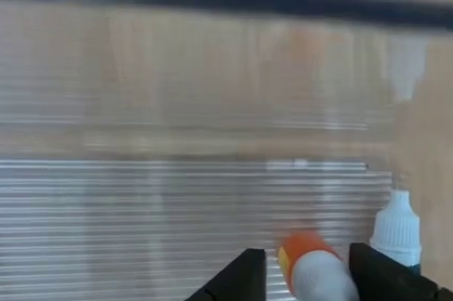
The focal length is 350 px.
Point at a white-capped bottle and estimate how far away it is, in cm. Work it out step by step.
Position in the image: (398, 230)
Endpoints: (374, 228), (419, 228)
Size in pixels = 419 - 374 = 45 px
Real size: about 1.6 cm
Depth = focal length * real size / size in pixels = 350 * 1.6 / 45 = 12.4 cm
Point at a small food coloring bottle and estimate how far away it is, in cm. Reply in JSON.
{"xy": [313, 284], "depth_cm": 9.4}
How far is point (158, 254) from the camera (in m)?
0.124
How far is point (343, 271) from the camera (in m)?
0.097
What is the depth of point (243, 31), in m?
0.116
